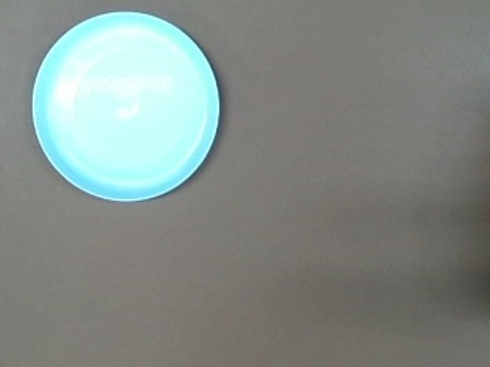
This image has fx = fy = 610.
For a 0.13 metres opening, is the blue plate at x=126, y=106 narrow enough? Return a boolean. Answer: False
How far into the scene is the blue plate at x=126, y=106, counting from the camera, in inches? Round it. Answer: About 24 inches.
